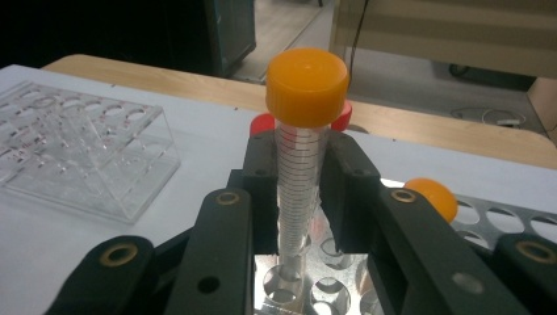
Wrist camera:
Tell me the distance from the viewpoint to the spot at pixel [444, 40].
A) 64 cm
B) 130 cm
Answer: B)
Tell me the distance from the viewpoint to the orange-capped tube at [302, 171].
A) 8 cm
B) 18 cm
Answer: A)
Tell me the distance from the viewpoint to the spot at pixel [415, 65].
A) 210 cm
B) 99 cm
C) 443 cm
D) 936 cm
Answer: A)
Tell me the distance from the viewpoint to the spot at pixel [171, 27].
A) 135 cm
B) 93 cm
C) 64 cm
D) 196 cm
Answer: A)
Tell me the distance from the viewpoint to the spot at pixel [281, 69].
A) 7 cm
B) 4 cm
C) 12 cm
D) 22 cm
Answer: A)
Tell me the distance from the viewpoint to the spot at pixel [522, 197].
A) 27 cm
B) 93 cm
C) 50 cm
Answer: A)
